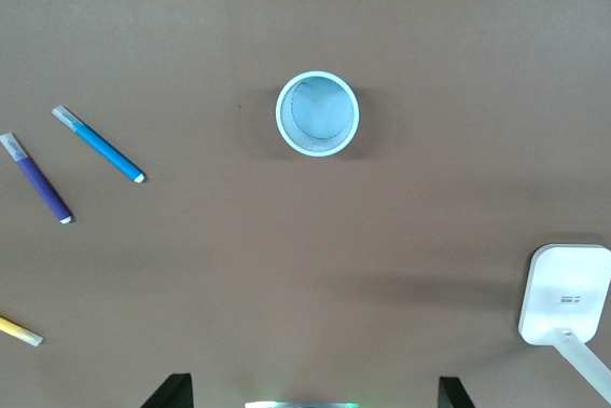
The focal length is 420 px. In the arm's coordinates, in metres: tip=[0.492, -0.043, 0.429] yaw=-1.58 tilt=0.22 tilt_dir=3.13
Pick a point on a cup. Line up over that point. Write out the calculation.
Cup: pixel (317, 108)
Going straight down, the gripper lands at: (335, 173)
Offset right in the picture: about -0.022 m
Offset up in the picture: about 0.086 m
Picture right, in the arm's axes = (cos(yaw), sin(yaw)) = (cos(-1.58), sin(-1.58)) = (-0.009, -1.000)
Picture up, in the arm's axes = (-sin(yaw), cos(yaw)) = (1.000, -0.009)
Move = offset right * picture right + offset up * picture up = -0.022 * (-0.009, -1.000) + 0.086 * (1.000, -0.009) = (0.086, 0.021) m
Goal = tip + move = (0.492, -0.043) + (0.086, 0.021) = (0.578, -0.022) m
Length of the move = sqrt(0.086^2 + 0.021^2) = 0.089 m
Lined up to begin with (within 0.02 m)? 0.089 >= 0.02, so no
